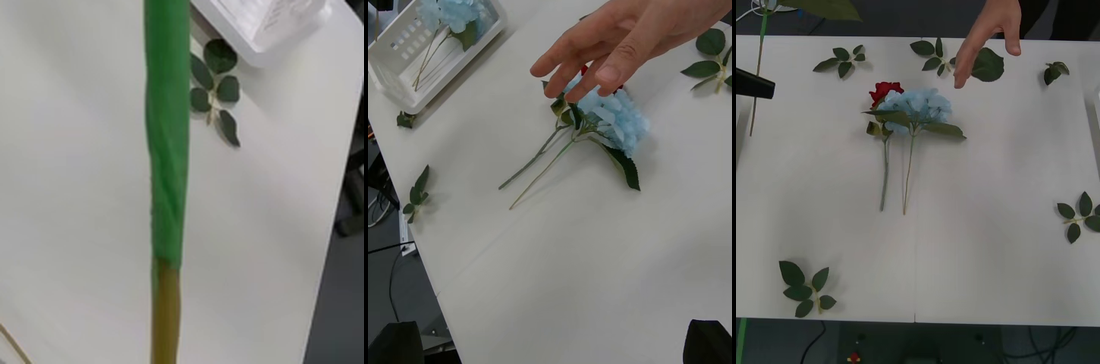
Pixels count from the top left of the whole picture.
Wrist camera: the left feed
**What's the additional depth of the surface at (317, 342) compared with the surface at (207, 173) (mm)? Tell me briefly.**
The surface at (317, 342) is farther by 1320 millimeters.

**Which one is more in the foreground, the surface at (82, 259) or the surface at (349, 290)? Tell me briefly.**
The nearer one is the surface at (82, 259).

**What is the distance between the camera and the surface at (349, 54) (mm)? Tell me briefly.**
Roughly 1075 millimeters.

**closer one? the surface at (312, 154) / the surface at (12, 326)
Tell me briefly.**
I'd say the surface at (12, 326).

